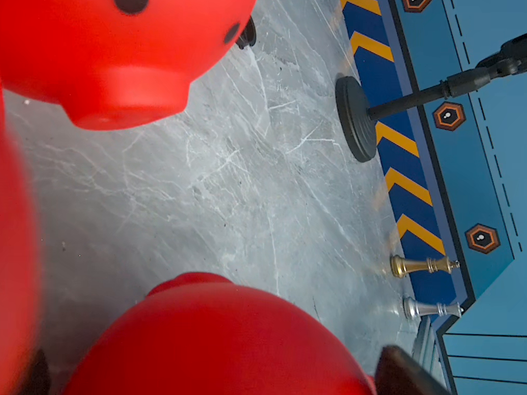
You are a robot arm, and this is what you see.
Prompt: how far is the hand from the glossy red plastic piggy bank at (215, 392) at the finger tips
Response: 24 millimeters

